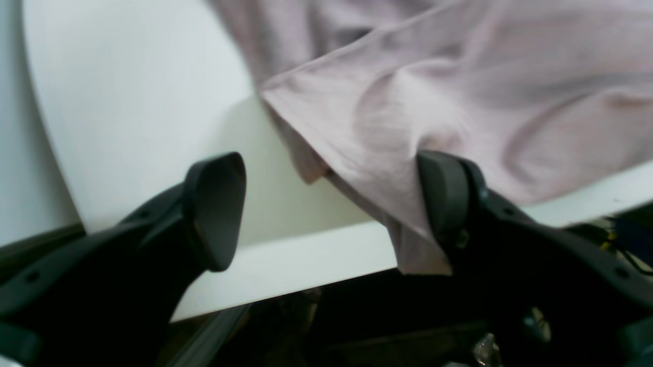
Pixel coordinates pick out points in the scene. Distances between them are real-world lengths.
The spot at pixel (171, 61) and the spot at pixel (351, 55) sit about 17cm from each other.
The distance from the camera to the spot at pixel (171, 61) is 26cm.
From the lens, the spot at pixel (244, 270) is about 28cm away.
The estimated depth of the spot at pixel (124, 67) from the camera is 27cm.
